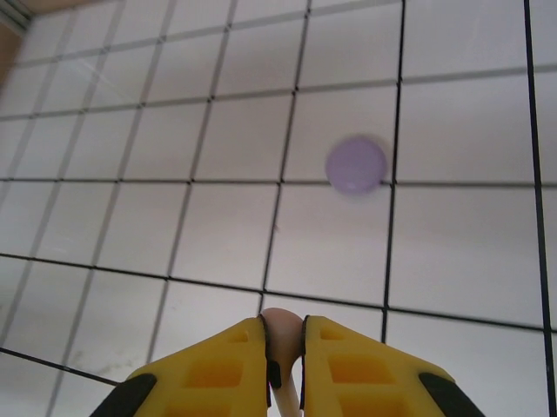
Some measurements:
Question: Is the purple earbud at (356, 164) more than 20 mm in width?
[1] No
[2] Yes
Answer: 2

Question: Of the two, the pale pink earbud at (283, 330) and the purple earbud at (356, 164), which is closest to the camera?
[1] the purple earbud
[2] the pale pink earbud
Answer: 2

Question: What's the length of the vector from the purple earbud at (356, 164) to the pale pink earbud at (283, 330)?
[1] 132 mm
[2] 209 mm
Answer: 2

